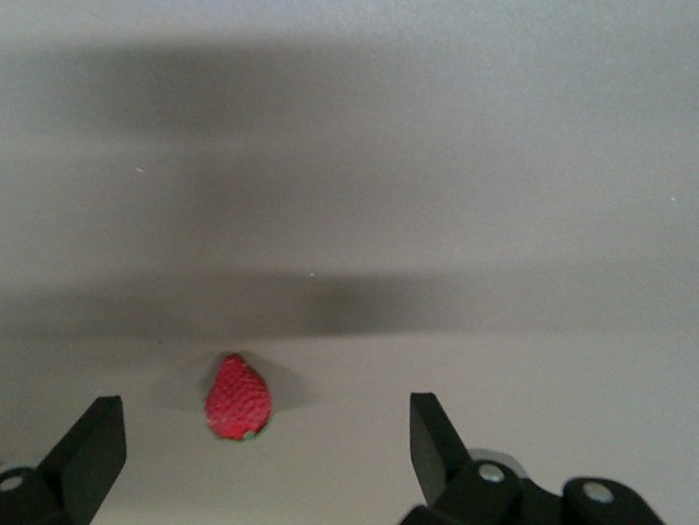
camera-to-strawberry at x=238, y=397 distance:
22.0 cm
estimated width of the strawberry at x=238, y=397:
3.0 cm
